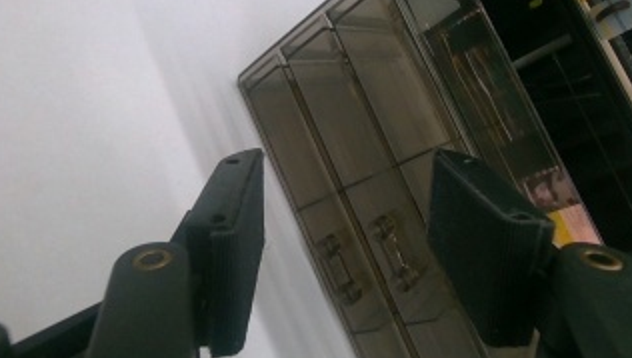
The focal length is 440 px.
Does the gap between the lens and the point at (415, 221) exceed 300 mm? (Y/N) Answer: N
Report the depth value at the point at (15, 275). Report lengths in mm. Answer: About 139 mm from the camera.
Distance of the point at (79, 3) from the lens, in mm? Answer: I'd say 187 mm.
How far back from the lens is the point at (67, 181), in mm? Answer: Approximately 159 mm.
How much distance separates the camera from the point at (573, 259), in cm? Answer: It's about 6.8 cm away.
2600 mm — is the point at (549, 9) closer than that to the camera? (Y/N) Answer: Y
